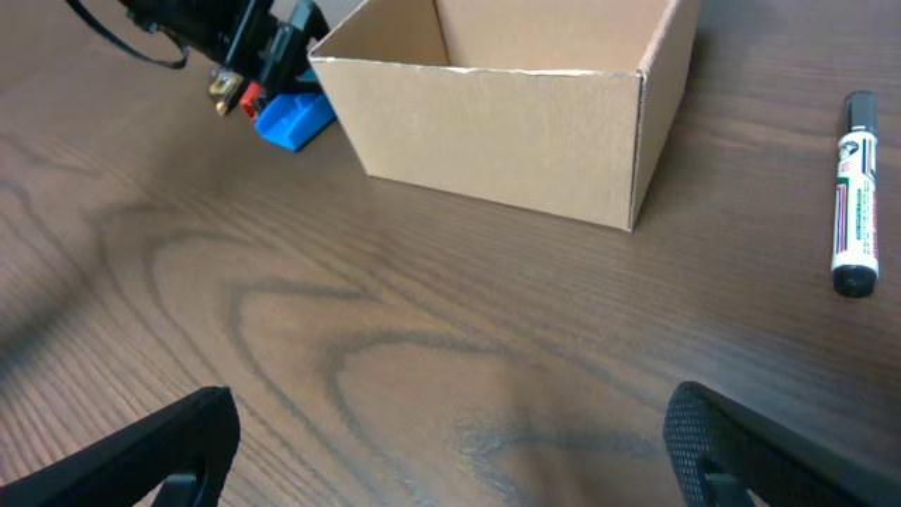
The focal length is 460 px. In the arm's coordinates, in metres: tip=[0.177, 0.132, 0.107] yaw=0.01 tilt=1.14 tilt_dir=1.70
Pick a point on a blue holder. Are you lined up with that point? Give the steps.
Blue holder: pixel (299, 114)
Spot straight below the gripper: below the picture
Error right in the picture ≈ -0.153 m
Error up in the picture ≈ 0.300 m
Picture right, in the arm's axes = (cos(yaw), sin(yaw)) = (cos(0.01), sin(0.01)) = (1.000, 0.010)
Picture up, in the arm's axes = (-sin(yaw), cos(yaw)) = (-0.010, 1.000)
Move = error right × picture right + error up × picture up = -0.153 × (1.000, 0.010) + 0.300 × (-0.010, 1.000) = (-0.156, 0.298) m
Goal = tip + move = (0.177, 0.132) + (-0.156, 0.298) = (0.021, 0.430) m
Distance to move = √((-0.156)² + 0.298²) = 0.336 m
Lined up (within 0.02 m)? 0.336 ≥ 0.02, so no
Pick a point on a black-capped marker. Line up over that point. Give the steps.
Black-capped marker: pixel (855, 245)
Spot straight below the gripper: below the picture
Error right in the picture ≈ 0.162 m
Error up in the picture ≈ 0.100 m
Picture right, in the arm's axes = (cos(yaw), sin(yaw)) = (cos(0.01), sin(0.01)) = (1.000, 0.010)
Picture up, in the arm's axes = (-sin(yaw), cos(yaw)) = (-0.010, 1.000)
Move = error right × picture right + error up × picture up = 0.162 × (1.000, 0.010) + 0.100 × (-0.010, 1.000) = (0.161, 0.102) m
Goal = tip + move = (0.177, 0.132) + (0.161, 0.102) = (0.338, 0.234) m
Distance to move = √(0.161² + 0.102²) = 0.191 m
Lined up before moving (within 0.02 m)? 0.191 ≥ 0.02, so no
